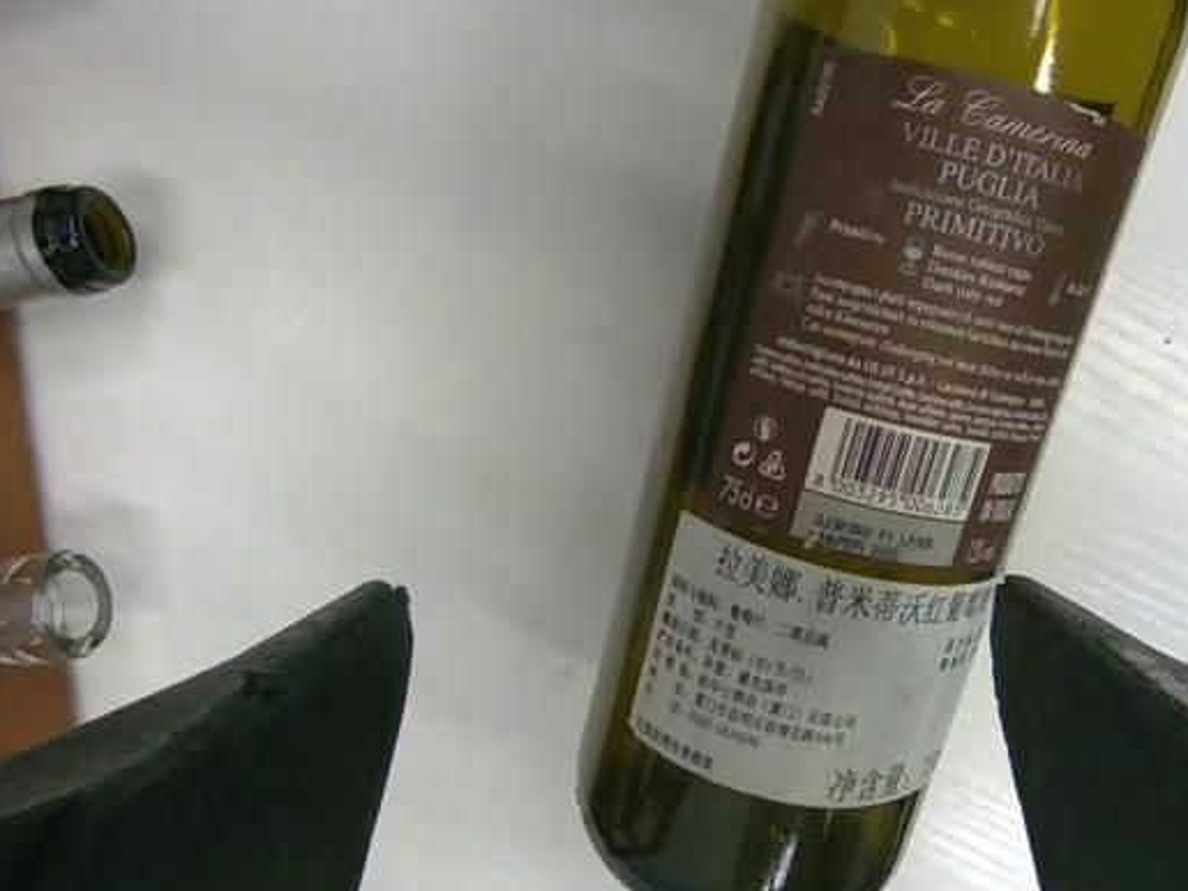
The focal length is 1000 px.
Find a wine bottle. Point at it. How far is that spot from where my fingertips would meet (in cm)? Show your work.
Where the fingertips would meet: pixel (697, 600), depth ~ 14.9 cm
Wine bottle: pixel (970, 40), depth ~ 14.8 cm
Forward = object depth - fingertip depth = 14.8 - 14.9 = -0.1 cm
Right of the fingertips ~ 4.1 cm
Down from the fingertips ~ -8.4 cm
Distance = sqrt(forward**2 + right**2 + down**2) = sqrt((-0.1)**2 + 4.1**2 + (-8.4)**2) = 9.3 cm
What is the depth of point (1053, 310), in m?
0.16
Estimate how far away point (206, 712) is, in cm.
9.4
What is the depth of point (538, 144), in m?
0.28
